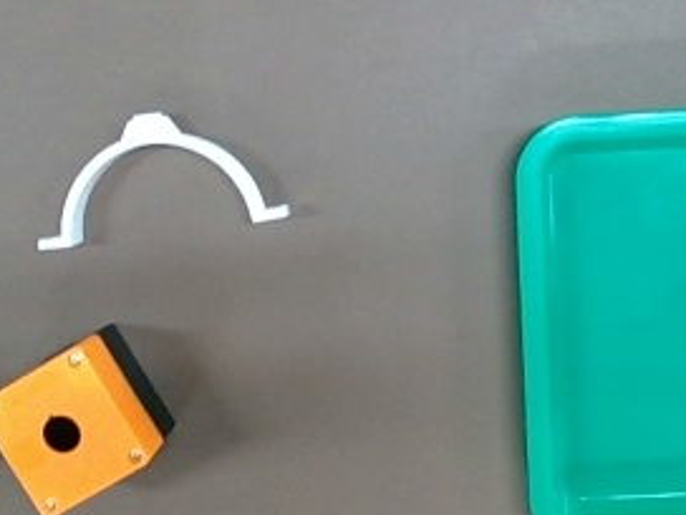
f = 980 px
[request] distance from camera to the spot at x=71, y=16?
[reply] 589mm.
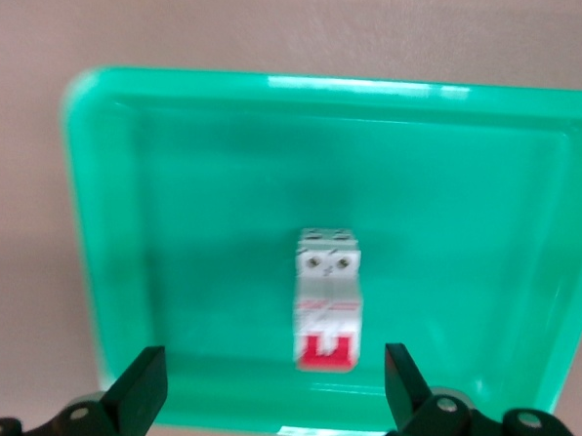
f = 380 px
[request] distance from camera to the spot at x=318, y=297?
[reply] 213mm.
